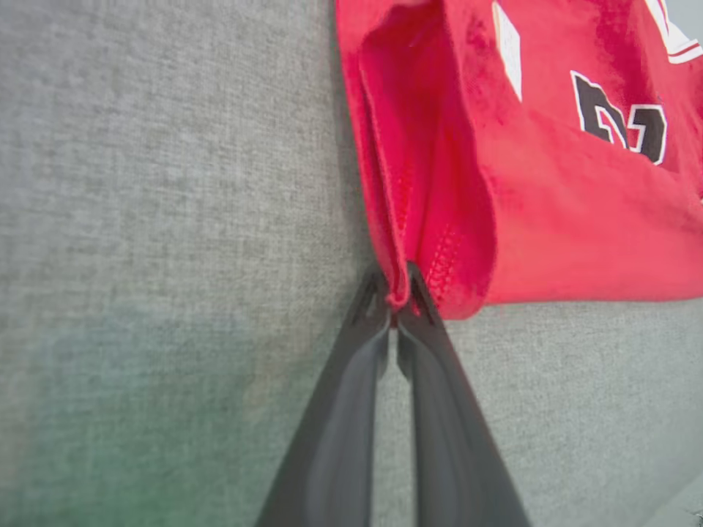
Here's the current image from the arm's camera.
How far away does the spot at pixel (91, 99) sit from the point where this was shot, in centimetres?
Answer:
Approximately 8.0 cm
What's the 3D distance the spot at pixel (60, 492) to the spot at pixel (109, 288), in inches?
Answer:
Approximately 1.6 in
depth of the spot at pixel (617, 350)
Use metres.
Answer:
Approximately 0.167 m
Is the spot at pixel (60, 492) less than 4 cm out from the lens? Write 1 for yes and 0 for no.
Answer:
0
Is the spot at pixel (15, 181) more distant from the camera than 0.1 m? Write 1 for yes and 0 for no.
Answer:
0
